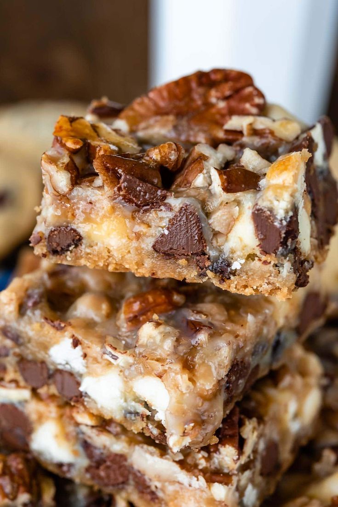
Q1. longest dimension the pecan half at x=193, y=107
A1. 2.8 cm

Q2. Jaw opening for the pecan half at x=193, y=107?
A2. 1.4 cm

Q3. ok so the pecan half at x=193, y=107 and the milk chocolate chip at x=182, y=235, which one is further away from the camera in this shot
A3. the pecan half

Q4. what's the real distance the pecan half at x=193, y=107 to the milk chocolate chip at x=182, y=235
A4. 4.0 cm

